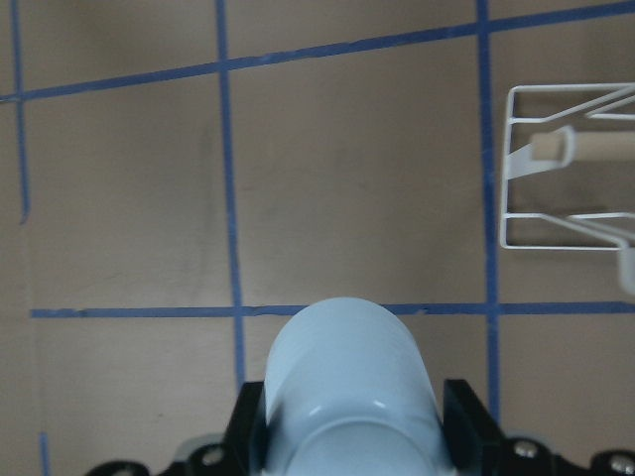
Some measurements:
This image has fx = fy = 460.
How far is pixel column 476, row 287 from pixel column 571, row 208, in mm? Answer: 100 millimetres
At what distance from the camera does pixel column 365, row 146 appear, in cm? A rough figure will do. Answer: 42 centimetres
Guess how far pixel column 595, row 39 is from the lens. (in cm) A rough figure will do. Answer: 37 centimetres
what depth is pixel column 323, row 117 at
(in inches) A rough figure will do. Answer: 17 inches
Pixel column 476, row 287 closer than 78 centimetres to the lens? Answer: Yes
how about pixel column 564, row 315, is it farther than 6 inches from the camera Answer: Yes
